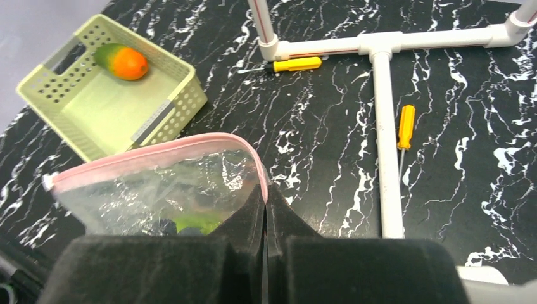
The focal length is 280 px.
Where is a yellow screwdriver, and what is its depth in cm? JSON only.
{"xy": [310, 63], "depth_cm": 47.2}
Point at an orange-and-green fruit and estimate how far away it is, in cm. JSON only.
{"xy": [118, 58], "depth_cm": 50.7}
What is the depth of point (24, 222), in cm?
47.4
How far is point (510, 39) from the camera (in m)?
0.411
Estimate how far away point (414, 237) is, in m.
0.353
